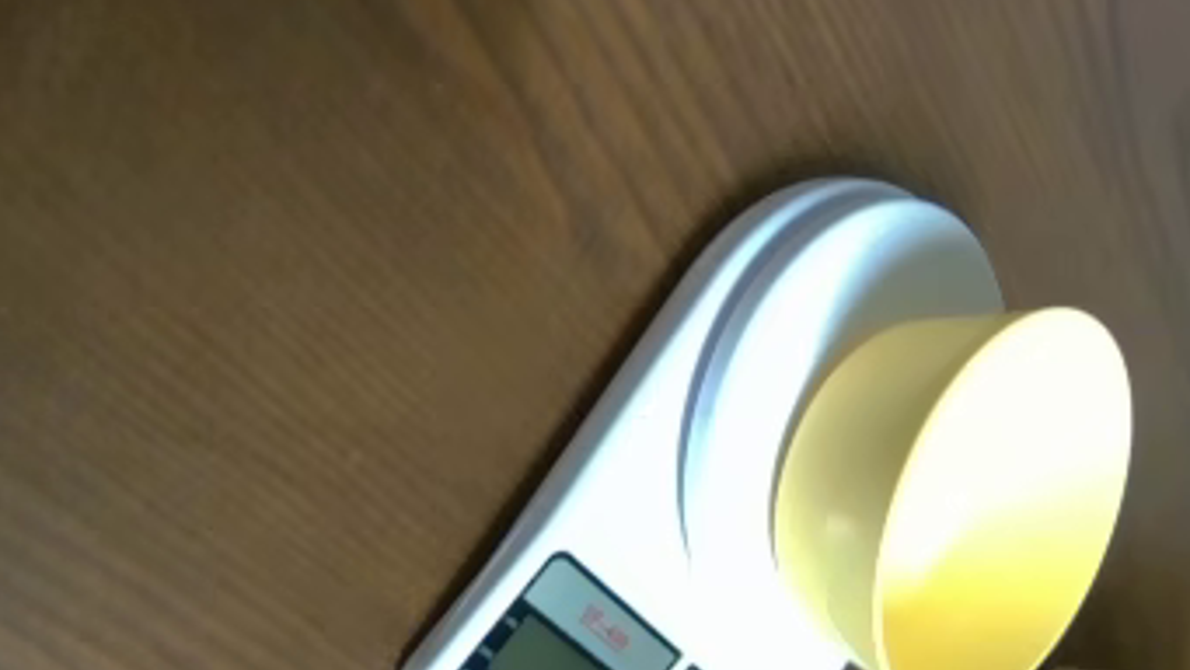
The bowl located at x=968, y=570 — how wide is it in reality? Tell me briefly.
Best guess: 4.5 inches.
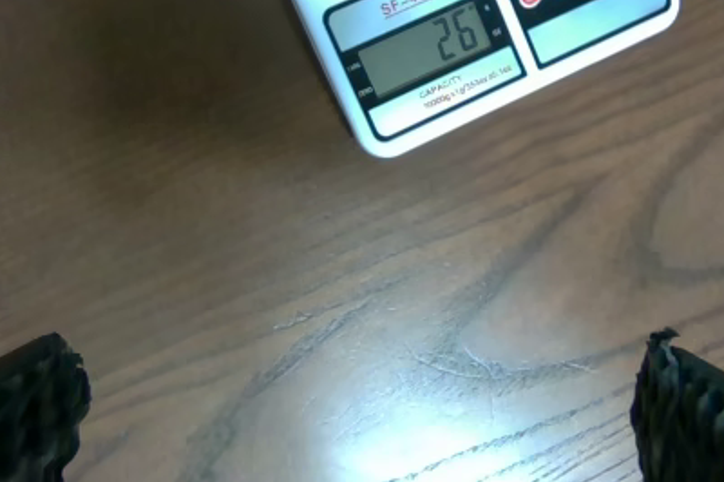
The display located at x=442, y=42 — how wide is it in reality? Tell me briefly.
Best guess: 0.7 inches.
